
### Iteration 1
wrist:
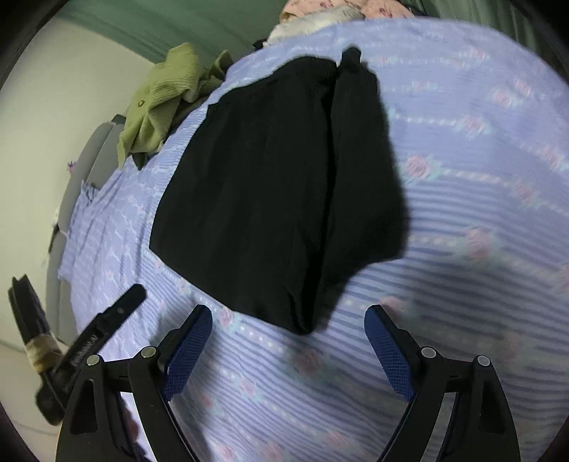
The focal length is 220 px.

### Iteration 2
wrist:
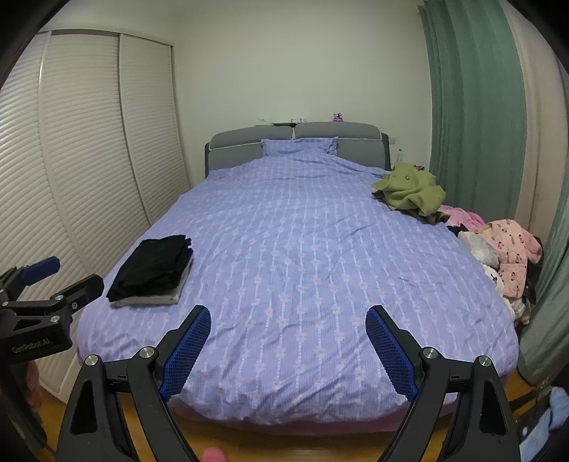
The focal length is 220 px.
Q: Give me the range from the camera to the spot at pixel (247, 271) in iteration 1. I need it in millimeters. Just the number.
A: 162
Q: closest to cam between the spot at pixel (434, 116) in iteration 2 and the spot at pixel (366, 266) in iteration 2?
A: spot at pixel (366, 266) in iteration 2
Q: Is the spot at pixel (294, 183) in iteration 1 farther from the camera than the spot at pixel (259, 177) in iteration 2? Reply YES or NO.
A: NO
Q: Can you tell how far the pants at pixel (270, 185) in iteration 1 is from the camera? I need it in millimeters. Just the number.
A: 171
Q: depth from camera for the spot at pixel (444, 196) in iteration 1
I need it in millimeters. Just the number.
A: 107
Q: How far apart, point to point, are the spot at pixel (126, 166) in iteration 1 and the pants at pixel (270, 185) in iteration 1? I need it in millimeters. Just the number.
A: 1202
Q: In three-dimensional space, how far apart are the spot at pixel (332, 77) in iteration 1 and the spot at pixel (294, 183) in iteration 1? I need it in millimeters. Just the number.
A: 131
